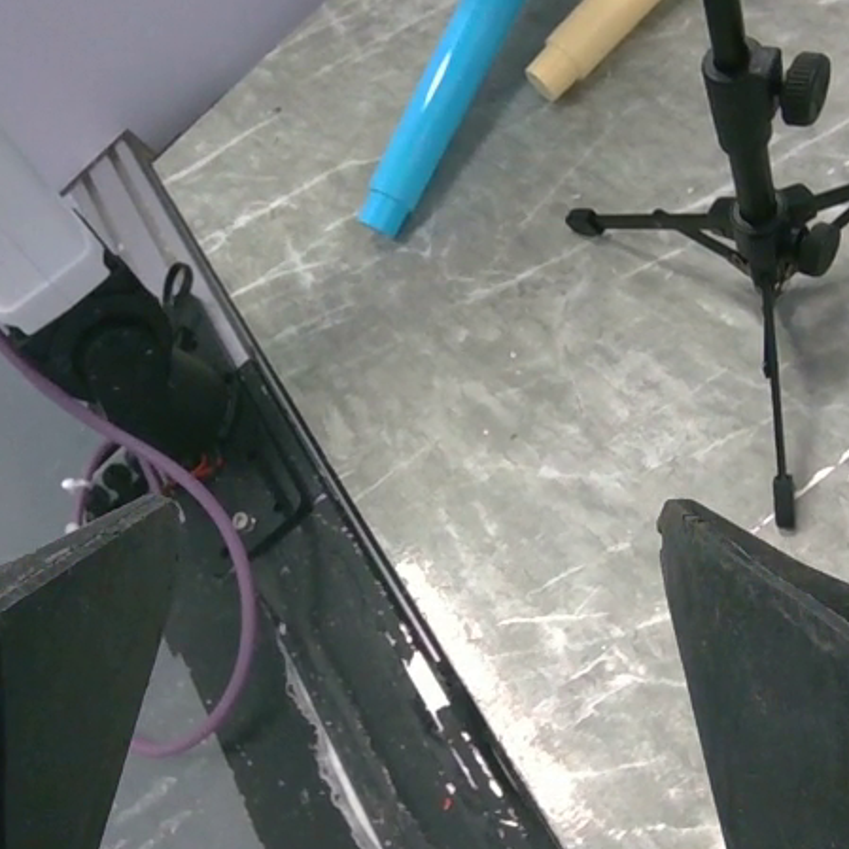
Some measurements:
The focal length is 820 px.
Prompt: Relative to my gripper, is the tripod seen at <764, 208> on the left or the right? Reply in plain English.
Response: To grasp the tripod seen at <764, 208>, the jaws have to slide right.

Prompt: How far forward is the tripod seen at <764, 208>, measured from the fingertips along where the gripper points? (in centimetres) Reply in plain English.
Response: The remaining forward travel before the fingers are even with the tripod seen at <764, 208> is 18.1 centimetres.

